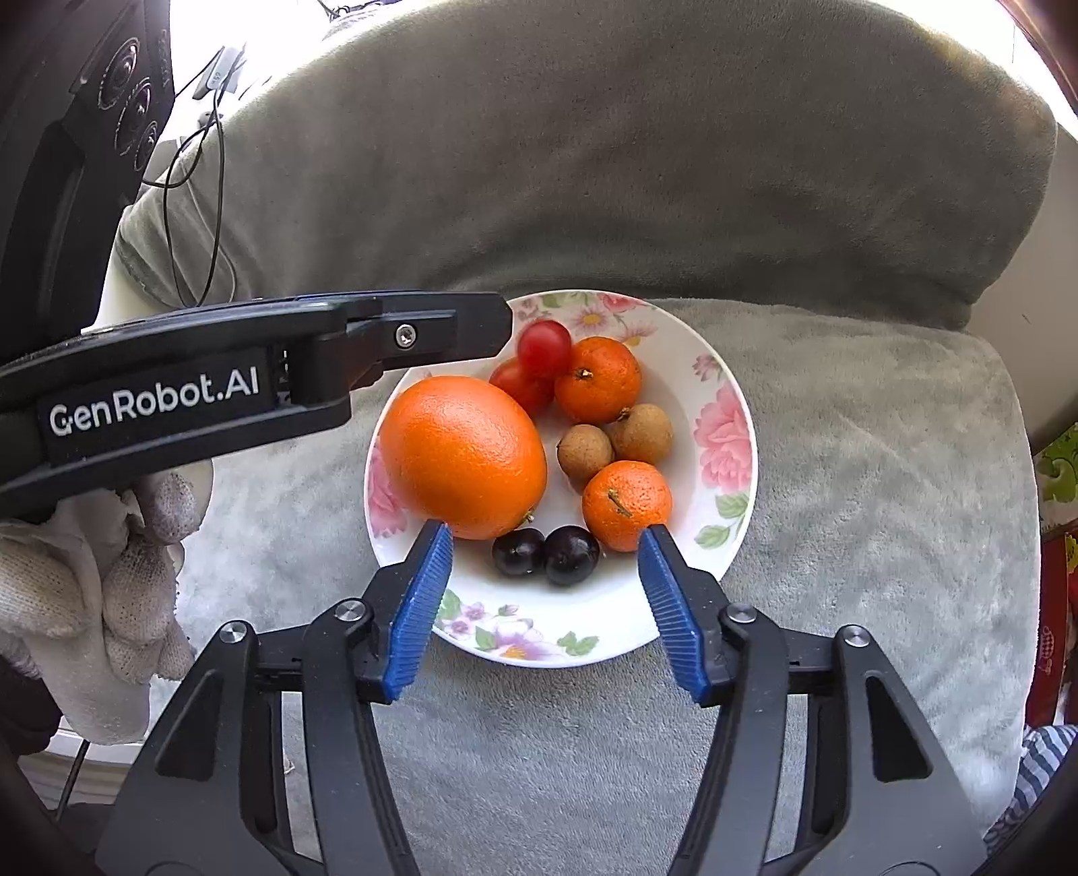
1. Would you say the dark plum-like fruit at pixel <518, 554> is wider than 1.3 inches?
no
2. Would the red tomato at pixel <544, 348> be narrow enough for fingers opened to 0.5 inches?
no
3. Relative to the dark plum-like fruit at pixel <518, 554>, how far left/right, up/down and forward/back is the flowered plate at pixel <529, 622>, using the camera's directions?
0.2 inches right, 1.0 inches down, 0.5 inches back
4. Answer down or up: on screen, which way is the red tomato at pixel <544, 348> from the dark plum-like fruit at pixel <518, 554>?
up
